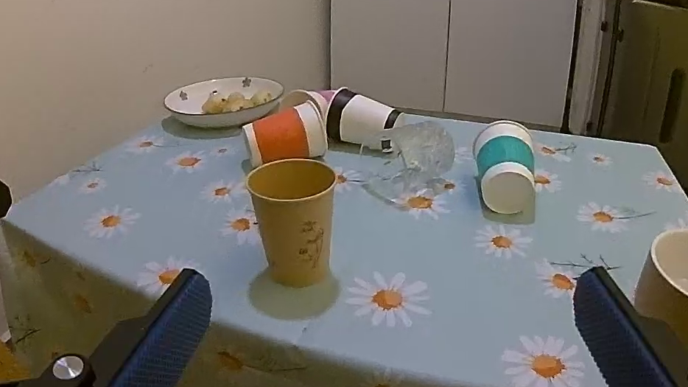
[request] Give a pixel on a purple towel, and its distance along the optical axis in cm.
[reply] Not in this picture.
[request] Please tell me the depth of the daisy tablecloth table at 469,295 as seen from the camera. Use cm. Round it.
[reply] 34 cm.
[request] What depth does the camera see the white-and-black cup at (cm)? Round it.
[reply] 58 cm.
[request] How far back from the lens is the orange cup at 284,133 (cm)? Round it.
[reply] 53 cm.
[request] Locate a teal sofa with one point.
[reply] Not found.
